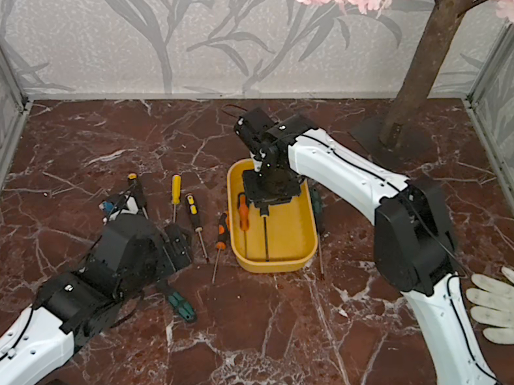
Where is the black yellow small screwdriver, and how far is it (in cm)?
(194, 207), 100.2 cm
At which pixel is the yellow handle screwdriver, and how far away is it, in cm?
(176, 184), 104.5 cm
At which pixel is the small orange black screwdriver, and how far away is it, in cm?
(223, 221), 98.2 cm
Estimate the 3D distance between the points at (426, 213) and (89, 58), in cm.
86.7
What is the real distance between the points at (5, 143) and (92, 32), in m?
0.362
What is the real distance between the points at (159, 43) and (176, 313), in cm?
61.6
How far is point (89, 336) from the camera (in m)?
0.570
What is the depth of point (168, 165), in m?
1.098
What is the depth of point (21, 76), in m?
1.211
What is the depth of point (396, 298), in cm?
89.9
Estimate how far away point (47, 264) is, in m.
0.943
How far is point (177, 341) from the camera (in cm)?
84.7
